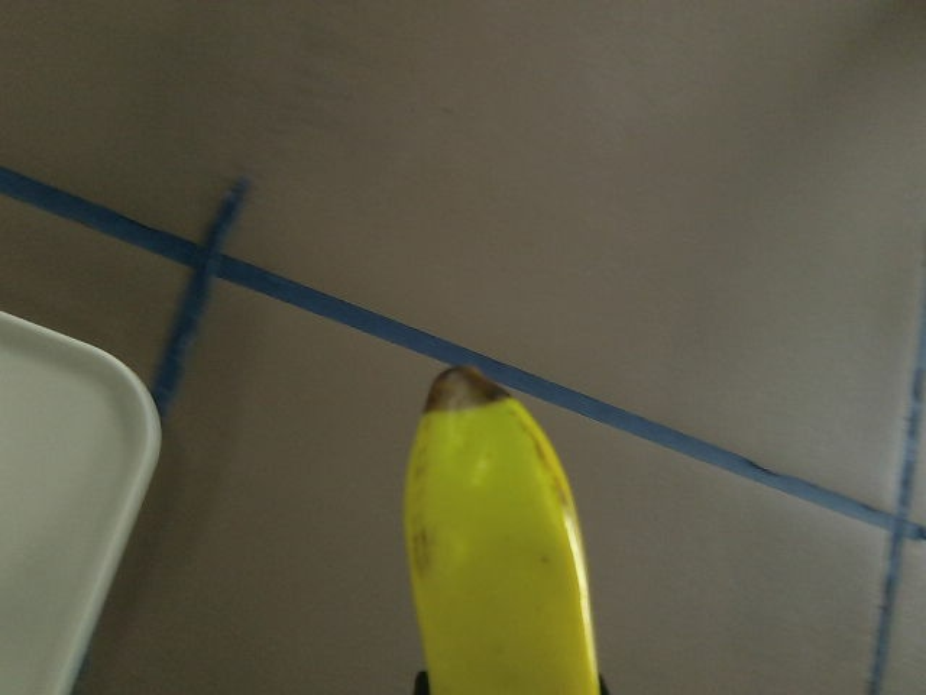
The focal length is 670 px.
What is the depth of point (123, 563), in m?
0.273
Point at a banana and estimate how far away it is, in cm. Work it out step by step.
Location: (494, 539)
Opposite edges: (407, 545), (578, 524)
Size in pixels = √((578 - 407)² + (545 - 524)²) = 172 px
True size ≈ 3.3 cm
Depth = focal length · true size / size in pixels = 670 · 3.3 / 172 = 12.9 cm
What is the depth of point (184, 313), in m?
0.286
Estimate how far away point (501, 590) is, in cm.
11.7
